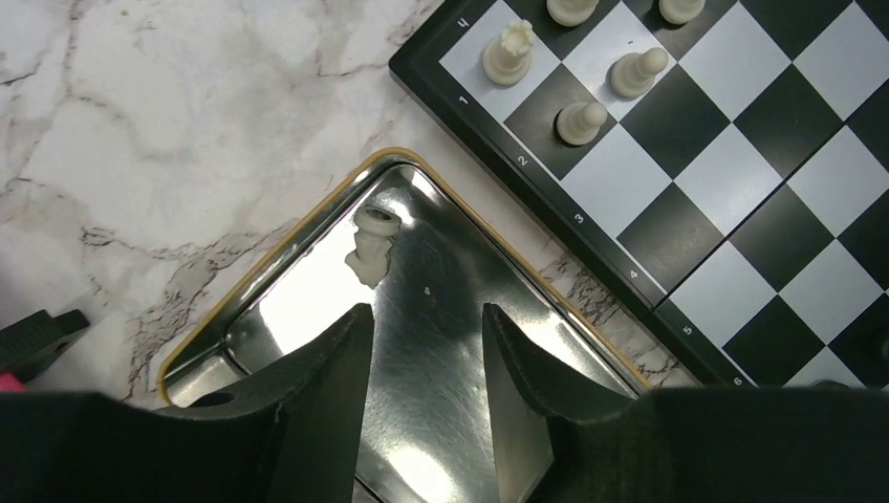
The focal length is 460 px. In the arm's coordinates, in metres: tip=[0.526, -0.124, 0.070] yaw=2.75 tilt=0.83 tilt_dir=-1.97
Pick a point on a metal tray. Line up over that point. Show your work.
Metal tray: pixel (458, 269)
Going straight down, the gripper lands at: (429, 297)
Offset right in the picture: about 0.012 m
Offset up in the picture: about 0.012 m
Picture right, in the arm's axes = (cos(yaw), sin(yaw)) = (cos(2.75), sin(2.75)) = (-0.924, 0.382)
Picture up, in the arm's axes = (-sin(yaw), cos(yaw)) = (-0.382, -0.924)
Move = offset right * picture right + offset up * picture up = 0.012 * (-0.924, 0.382) + 0.012 * (-0.382, -0.924) = (-0.016, -0.007) m
Goal = tip + move = (0.526, -0.124) + (-0.016, -0.007) = (0.510, -0.131) m
Length of the move = sqrt((-0.016)^2 + (-0.007)^2) = 0.017 m
Lined up to begin with (within 0.02 m)? 0.017 < 0.02, so yes
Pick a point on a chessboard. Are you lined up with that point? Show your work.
Chessboard: pixel (717, 203)
Going straight down, the gripper lands at: (429, 297)
Offset right in the picture: about 0.115 m
Offset up in the picture: about 0.039 m
Picture right, in the arm's axes = (cos(yaw), sin(yaw)) = (cos(2.75), sin(2.75)) = (-0.924, 0.382)
Picture up, in the arm's axes = (-sin(yaw), cos(yaw)) = (-0.382, -0.924)
Move = offset right * picture right + offset up * picture up = 0.115 * (-0.924, 0.382) + 0.039 * (-0.382, -0.924) = (-0.121, 0.008) m
Goal = tip + move = (0.526, -0.124) + (-0.121, 0.008) = (0.405, -0.116) m
Length of the move = sqrt((-0.121)^2 + 0.008^2) = 0.121 m
Lined up (within 0.02 m)? 0.121 >= 0.02, so no
